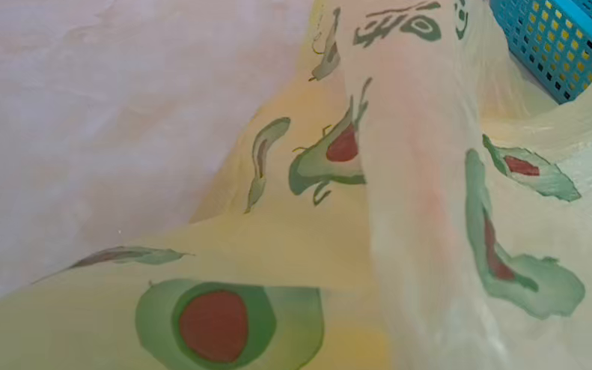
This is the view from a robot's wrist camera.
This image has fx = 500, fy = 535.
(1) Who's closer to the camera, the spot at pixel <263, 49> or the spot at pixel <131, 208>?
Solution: the spot at pixel <131, 208>
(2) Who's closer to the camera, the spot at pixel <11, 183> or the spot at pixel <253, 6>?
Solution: the spot at pixel <11, 183>
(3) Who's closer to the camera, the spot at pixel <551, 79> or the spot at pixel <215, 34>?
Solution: the spot at pixel <551, 79>
